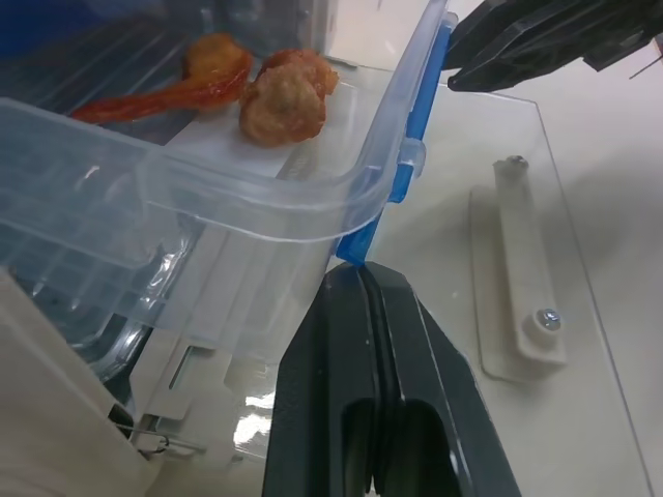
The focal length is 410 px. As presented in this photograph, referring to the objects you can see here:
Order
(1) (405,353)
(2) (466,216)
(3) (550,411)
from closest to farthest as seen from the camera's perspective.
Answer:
(1) (405,353) → (3) (550,411) → (2) (466,216)

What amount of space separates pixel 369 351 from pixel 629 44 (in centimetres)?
16.2

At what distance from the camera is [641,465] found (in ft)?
0.617

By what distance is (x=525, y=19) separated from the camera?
14.6 centimetres

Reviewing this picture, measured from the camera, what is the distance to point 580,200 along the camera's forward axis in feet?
0.979

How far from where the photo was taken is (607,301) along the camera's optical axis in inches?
9.49

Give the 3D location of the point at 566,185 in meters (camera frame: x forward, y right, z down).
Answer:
(0.308, 0.179, -0.048)

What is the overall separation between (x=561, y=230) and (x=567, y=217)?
16 mm

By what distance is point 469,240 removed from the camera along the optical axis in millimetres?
261

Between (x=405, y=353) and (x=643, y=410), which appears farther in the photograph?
(x=643, y=410)

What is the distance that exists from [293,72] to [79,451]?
181mm

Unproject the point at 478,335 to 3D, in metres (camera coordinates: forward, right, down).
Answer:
(0.217, 0.078, 0.046)

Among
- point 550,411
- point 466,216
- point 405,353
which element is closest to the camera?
point 405,353

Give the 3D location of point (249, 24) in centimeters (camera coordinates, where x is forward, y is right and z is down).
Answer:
(28.1, -5.7, -15.6)

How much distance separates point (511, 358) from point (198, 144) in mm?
198

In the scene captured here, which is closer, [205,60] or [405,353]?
[405,353]

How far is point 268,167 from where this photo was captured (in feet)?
0.699

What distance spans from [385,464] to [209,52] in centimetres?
22.8

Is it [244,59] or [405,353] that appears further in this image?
[244,59]

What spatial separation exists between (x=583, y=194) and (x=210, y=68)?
27.4cm

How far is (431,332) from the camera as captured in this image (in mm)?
68

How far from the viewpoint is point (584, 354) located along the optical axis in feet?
0.715

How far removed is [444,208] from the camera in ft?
0.914
